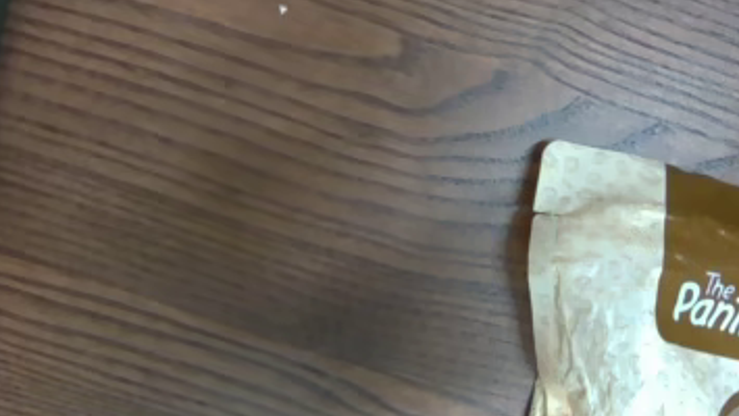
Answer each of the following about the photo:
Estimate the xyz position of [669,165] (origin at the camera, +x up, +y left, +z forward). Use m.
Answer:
(0.015, -0.106, 0.233)

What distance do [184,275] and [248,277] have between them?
25 mm

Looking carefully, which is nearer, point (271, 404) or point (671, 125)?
point (671, 125)

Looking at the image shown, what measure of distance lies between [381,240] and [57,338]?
13.2 centimetres

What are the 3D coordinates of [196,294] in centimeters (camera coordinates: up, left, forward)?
(-3.3, 6.5, 26.3)

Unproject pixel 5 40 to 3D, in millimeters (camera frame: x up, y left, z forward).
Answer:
(60, 132, 263)

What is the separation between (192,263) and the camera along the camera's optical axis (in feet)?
0.860

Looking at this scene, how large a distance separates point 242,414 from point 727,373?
181 mm

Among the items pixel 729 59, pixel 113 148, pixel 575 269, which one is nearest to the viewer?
pixel 575 269

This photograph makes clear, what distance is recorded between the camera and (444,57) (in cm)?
24.9

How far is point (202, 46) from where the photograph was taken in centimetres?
25.7

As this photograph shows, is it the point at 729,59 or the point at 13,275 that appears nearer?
the point at 729,59

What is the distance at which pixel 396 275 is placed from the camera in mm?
255

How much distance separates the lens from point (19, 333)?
0.270 meters

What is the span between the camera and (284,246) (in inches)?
10.18

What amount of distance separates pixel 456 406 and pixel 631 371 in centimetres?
7.4

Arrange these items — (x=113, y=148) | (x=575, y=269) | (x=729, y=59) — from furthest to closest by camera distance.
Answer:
(x=113, y=148), (x=729, y=59), (x=575, y=269)

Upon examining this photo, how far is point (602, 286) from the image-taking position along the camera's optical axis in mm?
214

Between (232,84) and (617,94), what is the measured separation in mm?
141

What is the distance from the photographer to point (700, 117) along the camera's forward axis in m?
0.242

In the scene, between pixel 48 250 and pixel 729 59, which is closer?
pixel 729 59

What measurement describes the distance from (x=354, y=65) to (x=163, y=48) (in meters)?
0.070

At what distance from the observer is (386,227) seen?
0.836 feet
